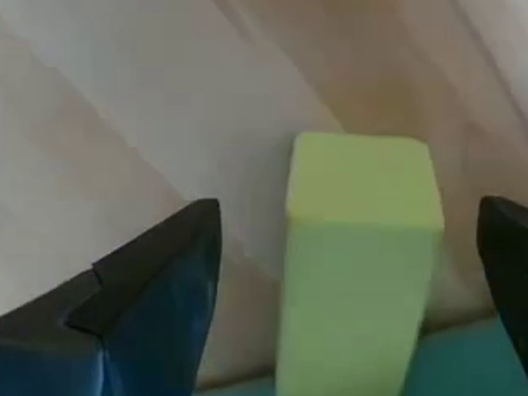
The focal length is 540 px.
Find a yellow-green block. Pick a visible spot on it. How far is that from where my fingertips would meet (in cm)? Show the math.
Where the fingertips would meet: at (356, 221), depth ~ 10.9 cm
Yellow-green block: at (361, 264), depth ~ 9.8 cm
Ahead = object depth - fingertip depth = 9.8 - 10.9 = -1.1 cm
Right of the fingertips ~ 0.0 cm
Down from the fingertips ~ 0.6 cm
Distance = sqrt(ahead**2 + right**2 + down**2) = sqrt((-1.1)**2 + 0.0**2 + 0.6**2) = 1.3 cm
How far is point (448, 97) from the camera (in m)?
0.117
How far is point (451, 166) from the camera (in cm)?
12.6
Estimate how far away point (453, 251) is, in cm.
14.0
